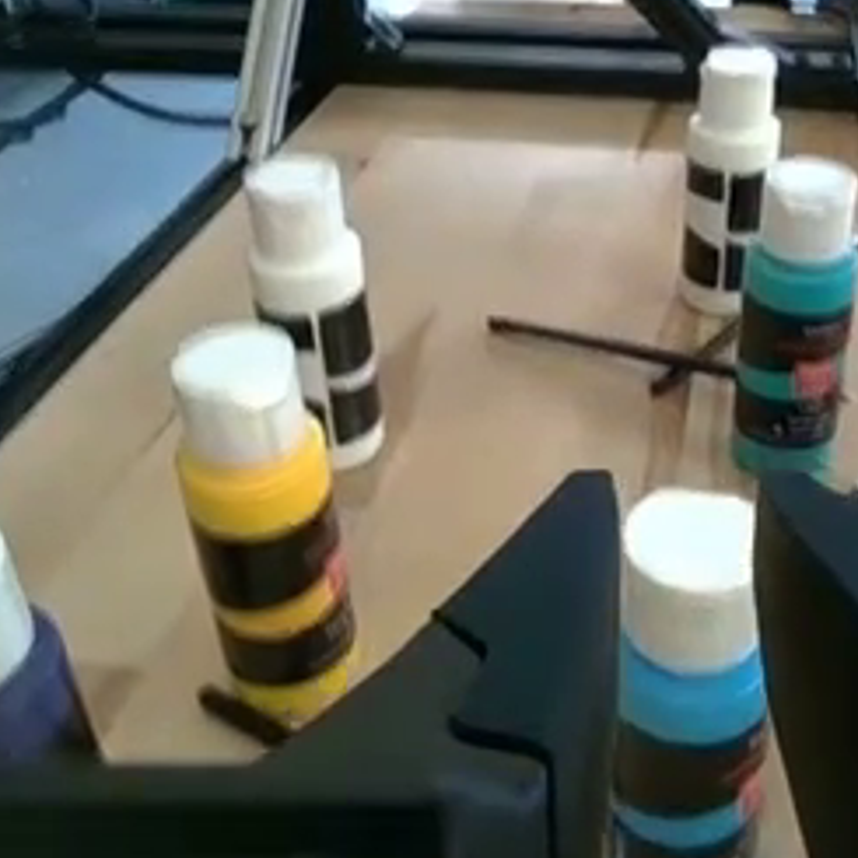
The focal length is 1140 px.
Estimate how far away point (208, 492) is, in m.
0.251
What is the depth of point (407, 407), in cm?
39.8
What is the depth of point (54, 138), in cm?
276.6
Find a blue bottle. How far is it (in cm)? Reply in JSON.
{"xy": [800, 281], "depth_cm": 32.8}
